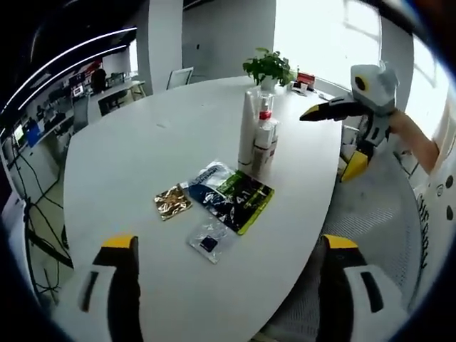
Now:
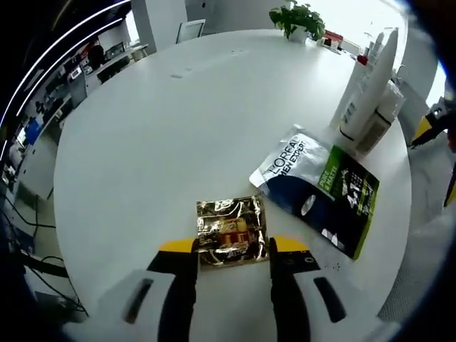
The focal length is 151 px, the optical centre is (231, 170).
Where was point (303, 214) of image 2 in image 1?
[204, 202]
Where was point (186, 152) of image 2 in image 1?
[155, 173]
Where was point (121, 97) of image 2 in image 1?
[120, 134]
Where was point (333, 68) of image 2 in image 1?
[281, 112]
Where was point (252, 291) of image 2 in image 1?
[171, 237]
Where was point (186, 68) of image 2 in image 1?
[165, 119]
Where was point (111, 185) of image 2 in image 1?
[113, 186]
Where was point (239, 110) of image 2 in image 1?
[187, 152]
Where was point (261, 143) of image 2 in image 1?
[192, 170]
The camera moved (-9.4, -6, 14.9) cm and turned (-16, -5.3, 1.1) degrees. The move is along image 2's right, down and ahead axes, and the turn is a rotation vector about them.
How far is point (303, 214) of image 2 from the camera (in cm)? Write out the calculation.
Match in image 1: (204, 202)
Lens distortion: too large to triangulate
Estimated depth ~ 13.0 cm
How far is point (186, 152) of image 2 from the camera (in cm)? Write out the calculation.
Match in image 1: (155, 173)
Lens distortion: too large to triangulate
Estimated depth ~ 17.8 cm
